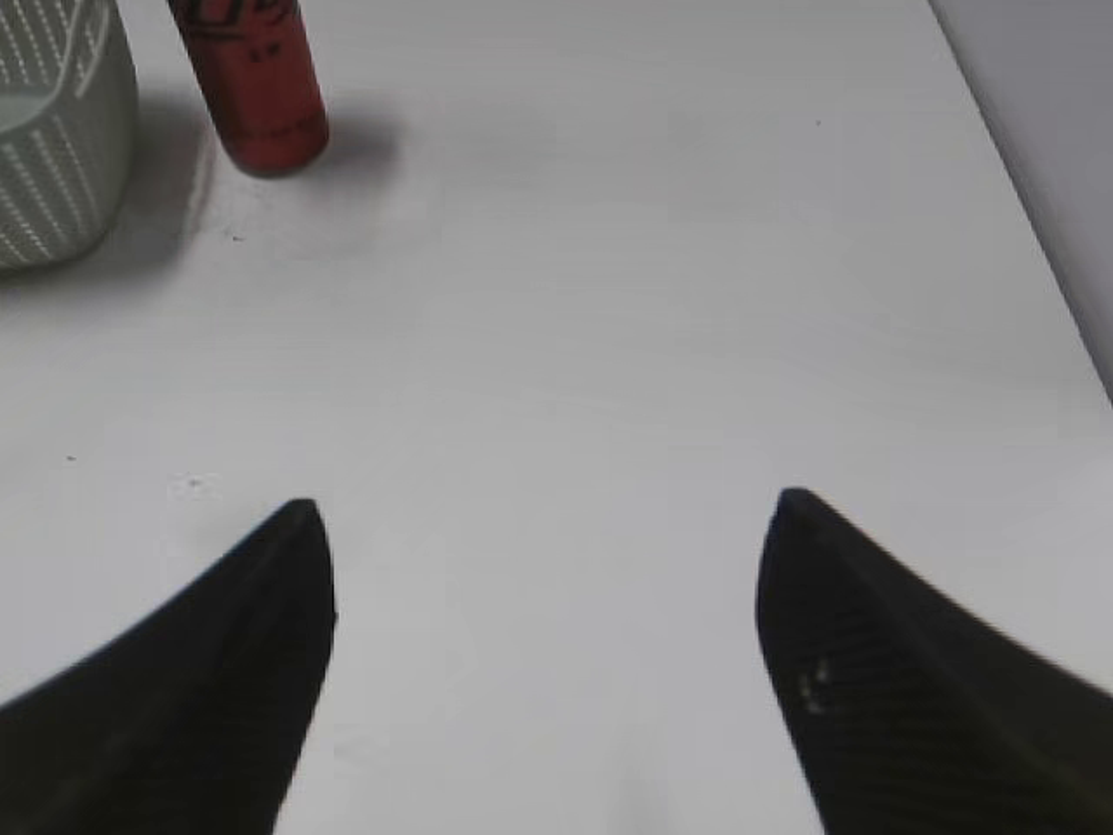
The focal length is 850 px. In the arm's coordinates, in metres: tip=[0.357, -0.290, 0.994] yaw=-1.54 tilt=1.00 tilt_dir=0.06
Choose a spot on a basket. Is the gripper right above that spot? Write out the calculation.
Basket: at (66, 70)
Going straight down, the gripper lands at: (579, 789)
Error right in the image: about -0.217 m
Error up in the image: about 0.288 m
Image right, in the arm's axes = (cos(yaw), sin(yaw)) = (cos(-1.54), sin(-1.54)) = (0.031, -1.000)
Image up, in the arm's axes = (-sin(yaw), cos(yaw)) = (1.000, 0.031)
Move = error right * image right + error up * image up = -0.217 * (0.031, -1.000) + 0.288 * (1.000, 0.031) = (0.281, 0.226) m
Target = tip + move = (0.357, -0.290) + (0.281, 0.226) = (0.638, -0.064) m
Distance to move = sqrt(0.281^2 + 0.226^2) = 0.361 m
Lined up (within 0.02 m)? 0.361 >= 0.02, so no
